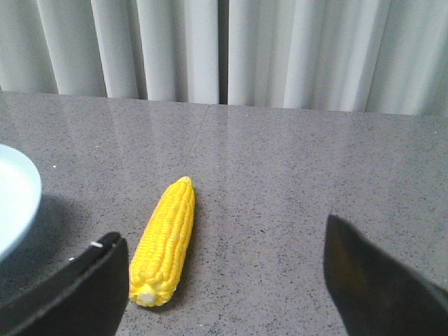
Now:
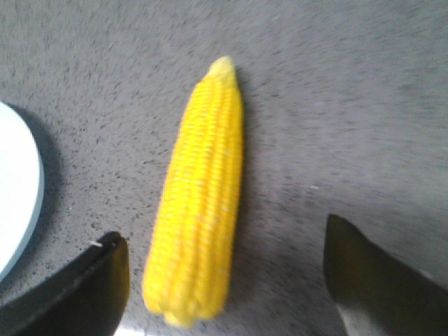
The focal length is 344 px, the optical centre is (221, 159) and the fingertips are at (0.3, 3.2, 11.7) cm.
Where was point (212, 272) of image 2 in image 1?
[172, 262]
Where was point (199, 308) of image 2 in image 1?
[162, 278]
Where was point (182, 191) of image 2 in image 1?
[157, 224]
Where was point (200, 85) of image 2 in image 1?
[172, 185]
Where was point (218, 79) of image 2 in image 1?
[183, 182]
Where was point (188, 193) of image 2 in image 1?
[161, 224]
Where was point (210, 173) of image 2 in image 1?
[175, 218]
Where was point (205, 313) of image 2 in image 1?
[165, 284]
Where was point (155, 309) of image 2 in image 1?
[135, 279]
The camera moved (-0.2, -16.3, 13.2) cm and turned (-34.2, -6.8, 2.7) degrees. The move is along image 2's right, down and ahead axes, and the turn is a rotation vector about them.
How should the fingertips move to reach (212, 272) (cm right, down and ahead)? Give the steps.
Same point in image 1: (172, 262)
Lens distortion: small
Corrected for the turn = (172, 262) rotated by (34.2, 6.8, -2.7) degrees = (214, 51)
Shift in y = 51 − 272 = -221 px
Pixels from centre = 51 − 159 = -108 px
Depth = (focal length × move down − pixels from centre × move ahead) / shift = (344 × (-16.3) − (-108) × 13.2) / (-221) = (-5607.2 − (-1425.6)) / (-221) = -4181.6 / (-221) = 18.9 cm
Right of the camera = (x − centre x) × depth / focal length = (212 − 221) × 18.9 / 344 = -0.5 cm
Down from the camera = (y − centre y) × depth / focal length = (272 − 159) × 18.9 / 344 = 6.2 cm
From the fingertips = (right, down, depth) − fingertips = (-0.5, 6.2, 18.9) − (0.3, 3.2, 11.7) = (-0.8, 3.0, 7.2) cm
Between the fingers? no
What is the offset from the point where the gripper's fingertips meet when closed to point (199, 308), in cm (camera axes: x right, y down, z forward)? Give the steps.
Same point in image 1: (162, 278)
Lens distortion: small
Corrected for the turn = (162, 278) rotated by (34.2, 6.8, -2.7) degrees = (206, 67)
Shift in y = 67 − 308 = -241 px
Pixels from centre = 67 − 159 = -92 px
Depth = (focal length × move down − pixels from centre × move ahead) / shift = (344 × (-16.3) − (-92) × 13.2) / (-241) = (-5607.2 − (-1214.4)) / (-241) = -4392.8 / (-241) = 18.2 cm
Right of the camera = (x − centre x) × depth / focal length = (199 − 221) × 18.2 / 344 = -1.2 cm
Down from the camera = (y − centre y) × depth / focal length = (308 − 159) × 18.2 / 344 = 7.9 cm
From the fingertips = (right, down, depth) − fingertips = (-1.2, 7.9, 18.2) − (0.3, 3.2, 11.7) = (-1.5, 4.7, 6.5) cm
Between the fingers? no
